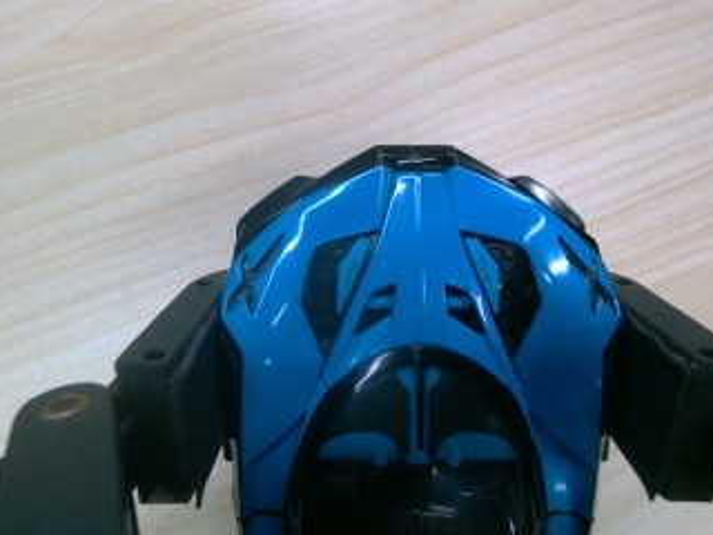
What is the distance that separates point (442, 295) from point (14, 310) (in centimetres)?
13.5

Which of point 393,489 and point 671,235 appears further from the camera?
point 671,235

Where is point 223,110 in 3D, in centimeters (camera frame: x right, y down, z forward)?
(-4.5, -5.3, 16.3)

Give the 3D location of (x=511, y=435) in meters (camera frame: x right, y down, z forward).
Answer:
(0.022, 0.024, 0.068)

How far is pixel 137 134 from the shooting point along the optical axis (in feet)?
0.521

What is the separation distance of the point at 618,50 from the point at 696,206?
6.5 centimetres

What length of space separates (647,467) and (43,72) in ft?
0.651

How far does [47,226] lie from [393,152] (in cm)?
12.5

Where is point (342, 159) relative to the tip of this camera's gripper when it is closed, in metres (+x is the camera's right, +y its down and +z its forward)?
(-0.016, -0.043, 0.047)

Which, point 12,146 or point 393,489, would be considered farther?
point 12,146

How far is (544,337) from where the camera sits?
71 millimetres

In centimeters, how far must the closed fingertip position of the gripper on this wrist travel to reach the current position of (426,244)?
4.4

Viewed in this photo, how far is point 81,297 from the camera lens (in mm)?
145

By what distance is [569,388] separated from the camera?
0.232 feet

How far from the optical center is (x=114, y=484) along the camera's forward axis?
5.0 cm

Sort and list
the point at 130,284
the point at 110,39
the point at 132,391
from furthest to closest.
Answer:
the point at 110,39 → the point at 130,284 → the point at 132,391

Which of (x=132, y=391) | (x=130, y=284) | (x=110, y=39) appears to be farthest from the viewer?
(x=110, y=39)

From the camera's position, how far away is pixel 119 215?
152 millimetres

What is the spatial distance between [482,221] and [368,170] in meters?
0.019

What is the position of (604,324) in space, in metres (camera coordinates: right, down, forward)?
(0.037, 0.008, 0.071)

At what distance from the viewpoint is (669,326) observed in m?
0.070

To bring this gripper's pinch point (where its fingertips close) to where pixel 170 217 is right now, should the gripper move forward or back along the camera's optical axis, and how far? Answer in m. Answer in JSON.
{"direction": "forward", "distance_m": 0.039}

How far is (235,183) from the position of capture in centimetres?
15.7

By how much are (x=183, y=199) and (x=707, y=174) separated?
17.9 cm

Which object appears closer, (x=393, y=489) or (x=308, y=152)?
(x=393, y=489)

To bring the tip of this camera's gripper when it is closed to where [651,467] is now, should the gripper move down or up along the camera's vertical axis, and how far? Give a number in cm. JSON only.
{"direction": "down", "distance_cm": 2.1}

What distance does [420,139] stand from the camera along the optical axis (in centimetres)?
16.5
